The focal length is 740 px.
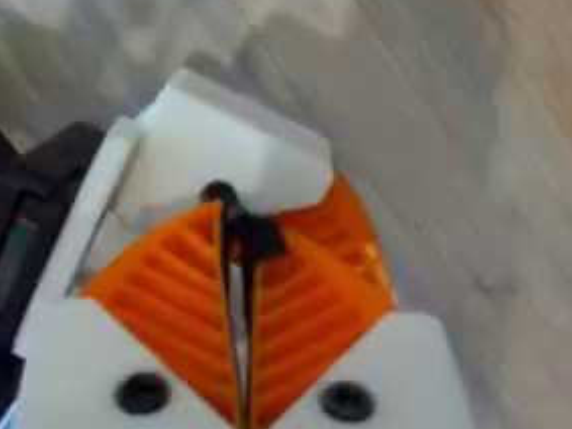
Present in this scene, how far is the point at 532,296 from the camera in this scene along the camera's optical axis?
1.317 feet

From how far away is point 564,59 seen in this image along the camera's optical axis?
353mm

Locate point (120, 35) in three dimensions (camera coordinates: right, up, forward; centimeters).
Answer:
(-8.4, 9.1, 36.9)

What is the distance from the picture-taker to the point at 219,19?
36.1 cm

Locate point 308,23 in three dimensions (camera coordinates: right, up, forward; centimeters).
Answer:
(1.0, 9.2, 35.7)

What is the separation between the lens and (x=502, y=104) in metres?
0.364

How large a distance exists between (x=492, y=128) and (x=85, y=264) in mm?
238

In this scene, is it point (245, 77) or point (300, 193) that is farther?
point (245, 77)

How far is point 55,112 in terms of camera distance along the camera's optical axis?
0.389m

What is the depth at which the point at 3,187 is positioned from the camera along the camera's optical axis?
193mm

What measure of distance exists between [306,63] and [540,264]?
15.9cm

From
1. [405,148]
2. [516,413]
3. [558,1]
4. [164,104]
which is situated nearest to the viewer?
[164,104]

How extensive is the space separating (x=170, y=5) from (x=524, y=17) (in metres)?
0.167

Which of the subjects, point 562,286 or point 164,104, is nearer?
point 164,104

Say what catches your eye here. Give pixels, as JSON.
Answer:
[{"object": "thin black screw", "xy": [235, 231]}]

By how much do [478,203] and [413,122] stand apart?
54 millimetres

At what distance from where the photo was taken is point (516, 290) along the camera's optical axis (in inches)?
15.78

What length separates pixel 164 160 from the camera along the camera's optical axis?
192mm
